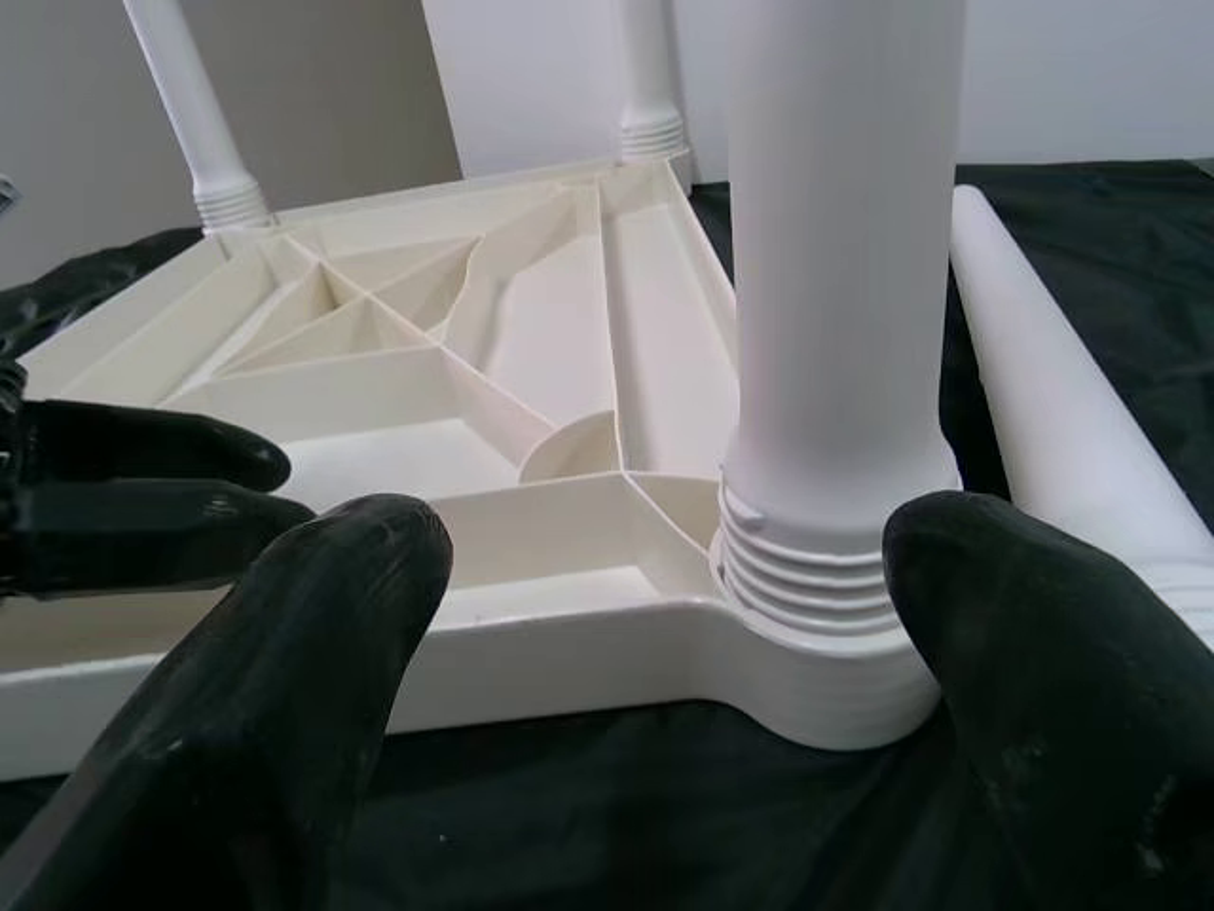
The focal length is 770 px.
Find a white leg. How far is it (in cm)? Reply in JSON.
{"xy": [845, 99], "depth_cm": 10.6}
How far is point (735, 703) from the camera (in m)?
0.165
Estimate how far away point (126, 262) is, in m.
0.640
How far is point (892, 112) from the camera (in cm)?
10.7
